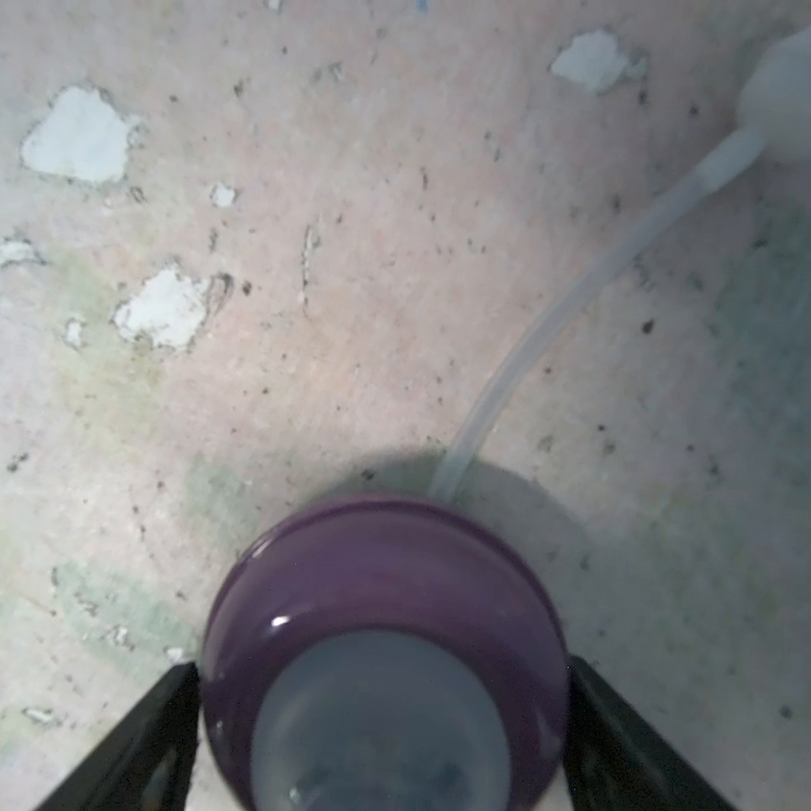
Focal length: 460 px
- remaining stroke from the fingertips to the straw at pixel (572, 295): 1.1 inches
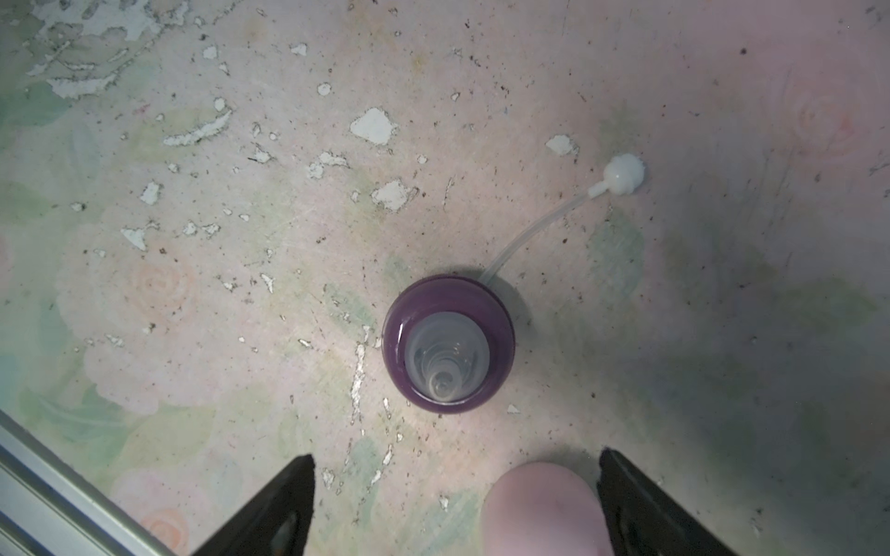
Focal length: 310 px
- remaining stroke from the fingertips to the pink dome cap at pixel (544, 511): 0.9 inches
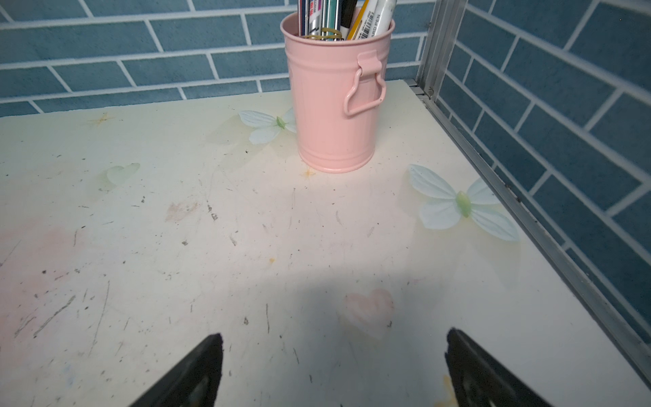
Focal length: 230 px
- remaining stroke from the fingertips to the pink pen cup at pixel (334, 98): 5.8 inches
